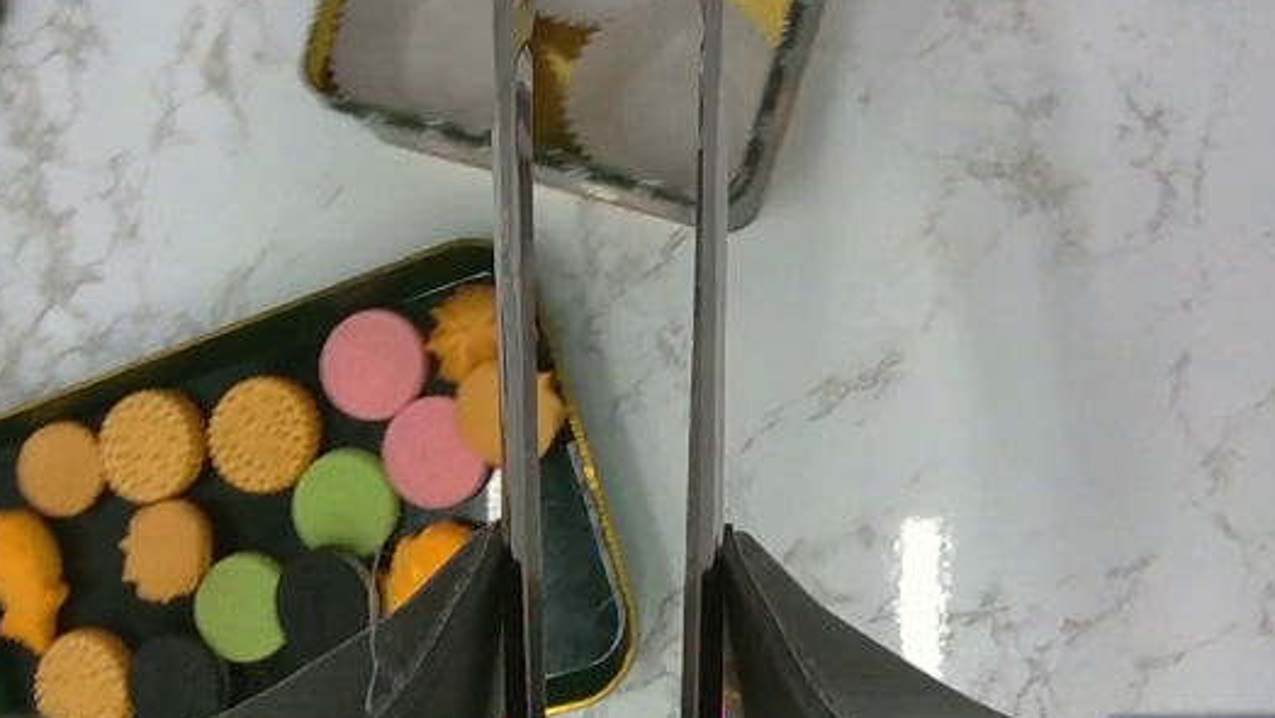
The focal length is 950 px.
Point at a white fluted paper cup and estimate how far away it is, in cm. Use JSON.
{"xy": [631, 108], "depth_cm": 34.9}
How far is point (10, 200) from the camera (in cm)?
43.7
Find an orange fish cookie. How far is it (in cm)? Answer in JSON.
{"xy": [20, 553], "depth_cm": 40.9}
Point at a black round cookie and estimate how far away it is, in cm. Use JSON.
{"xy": [176, 675], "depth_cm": 39.5}
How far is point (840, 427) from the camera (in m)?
0.354
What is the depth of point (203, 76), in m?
0.416
